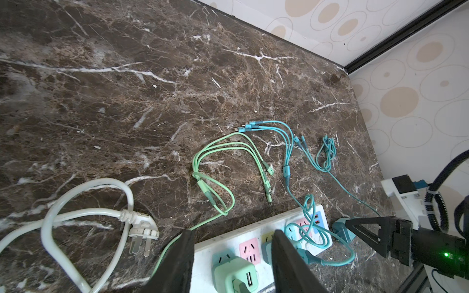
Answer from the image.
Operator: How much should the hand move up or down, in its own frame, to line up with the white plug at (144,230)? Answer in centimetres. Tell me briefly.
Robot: It's 7.8 centimetres down in the gripper's frame.
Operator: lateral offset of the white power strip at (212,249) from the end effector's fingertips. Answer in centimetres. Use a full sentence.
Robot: In the left-right direction, the white power strip at (212,249) is displaced from the claw by 2.6 centimetres to the left.
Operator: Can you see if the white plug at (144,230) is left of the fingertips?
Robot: Yep.
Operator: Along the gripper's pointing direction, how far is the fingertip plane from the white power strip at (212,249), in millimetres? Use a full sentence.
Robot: Along the tool axis, the white power strip at (212,249) sits beyond the tool tip by 75 millimetres.
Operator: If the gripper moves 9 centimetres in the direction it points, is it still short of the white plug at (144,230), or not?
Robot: Nope.
